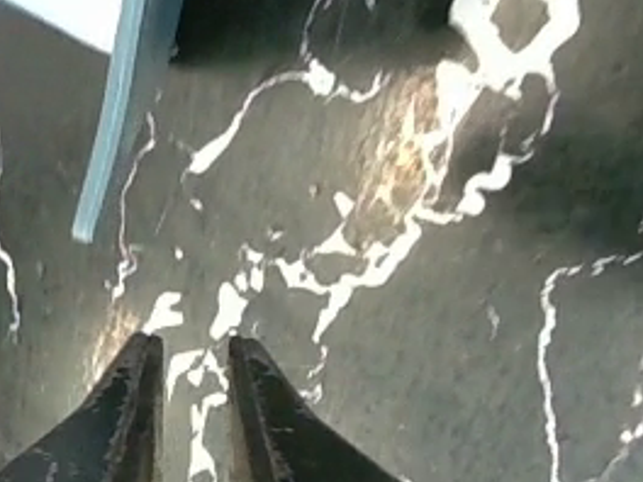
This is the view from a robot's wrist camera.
Operator: From the camera, how far is point column 249, row 244? Measure in inches.
Robot: 8.3
Operator: From the camera, how far is point column 176, row 298? Measure in inches.
Robot: 8.9
Operator: From the camera, how far is point column 556, row 23? Measure in inches.
Robot: 6.5
Operator: From the camera, how far is point column 286, row 8? Measure in inches.
Robot: 7.4
Operator: From the camera, how far is point column 573, row 466? Measure in inches.
Robot: 7.5
Operator: From the camera, how far is point column 47, row 342? Measure in inches.
Robot: 10.0
